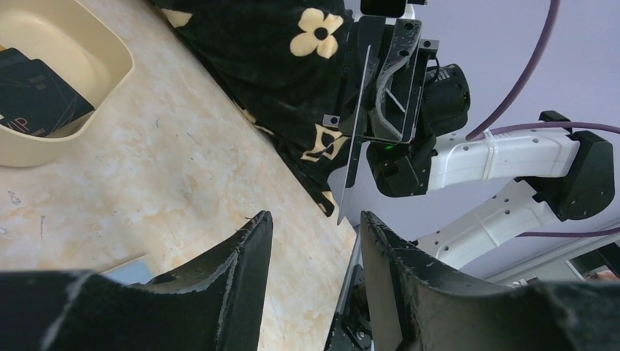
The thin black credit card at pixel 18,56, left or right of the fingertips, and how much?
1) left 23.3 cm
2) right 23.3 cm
1) left 23.3 cm
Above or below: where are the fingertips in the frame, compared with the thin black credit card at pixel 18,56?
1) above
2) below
2) below
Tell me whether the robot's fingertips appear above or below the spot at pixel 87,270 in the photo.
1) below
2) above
2) above
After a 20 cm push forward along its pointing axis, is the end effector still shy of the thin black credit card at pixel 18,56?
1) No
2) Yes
1) No
